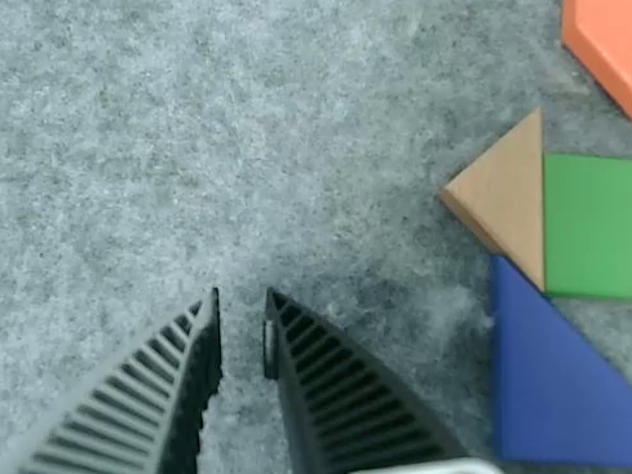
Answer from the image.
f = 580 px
Query: please estimate depth for the orange parallelogram at [615, 13]
Roughly is fine.
Result: Around 16 cm
Query: please estimate depth for the tan triangle at [508, 193]
Roughly is fine.
Result: Around 15 cm
Query: please estimate depth for the point at [406, 47]
Roughly is fine.
Result: Around 17 cm
Query: please estimate depth for the point at [478, 202]
Roughly is fine.
Result: Around 15 cm
